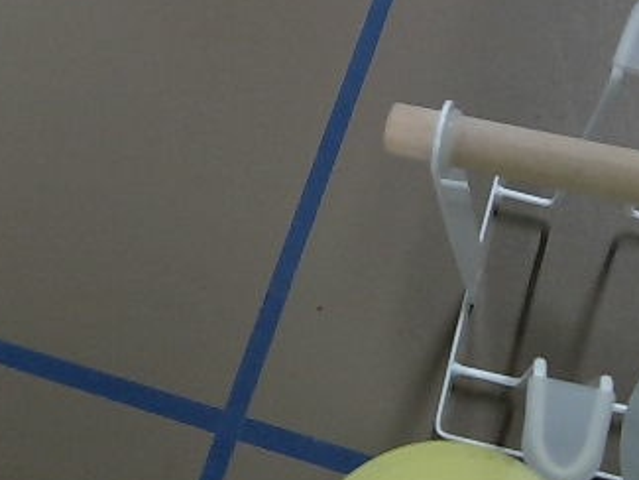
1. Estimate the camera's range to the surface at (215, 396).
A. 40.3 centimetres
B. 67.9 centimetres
A. 40.3 centimetres
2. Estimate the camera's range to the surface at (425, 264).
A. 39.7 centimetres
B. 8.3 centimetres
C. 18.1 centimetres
A. 39.7 centimetres
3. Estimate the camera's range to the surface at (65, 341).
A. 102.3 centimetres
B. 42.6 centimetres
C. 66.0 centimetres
B. 42.6 centimetres
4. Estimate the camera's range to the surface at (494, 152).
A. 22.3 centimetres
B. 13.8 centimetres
A. 22.3 centimetres
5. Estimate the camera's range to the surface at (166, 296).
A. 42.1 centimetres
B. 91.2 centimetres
A. 42.1 centimetres
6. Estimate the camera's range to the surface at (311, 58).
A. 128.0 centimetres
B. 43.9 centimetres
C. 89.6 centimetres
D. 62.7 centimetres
B. 43.9 centimetres
